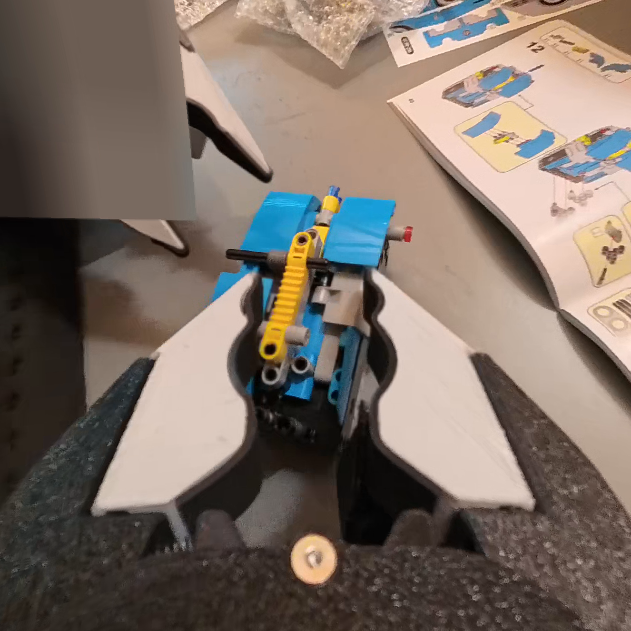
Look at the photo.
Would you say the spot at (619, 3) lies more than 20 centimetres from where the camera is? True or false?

true

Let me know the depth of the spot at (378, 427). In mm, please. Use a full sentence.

The distance from the camera to the spot at (378, 427) is 75 millimetres.

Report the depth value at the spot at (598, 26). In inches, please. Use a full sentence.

The camera sees the spot at (598, 26) at a depth of 10.0 inches.

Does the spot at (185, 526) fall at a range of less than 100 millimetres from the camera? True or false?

true

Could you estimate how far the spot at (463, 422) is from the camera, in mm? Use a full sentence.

The estimated depth of the spot at (463, 422) from the camera is 76 millimetres.

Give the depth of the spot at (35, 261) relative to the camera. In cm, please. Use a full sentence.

The spot at (35, 261) has a depth from the camera of 25.4 centimetres.

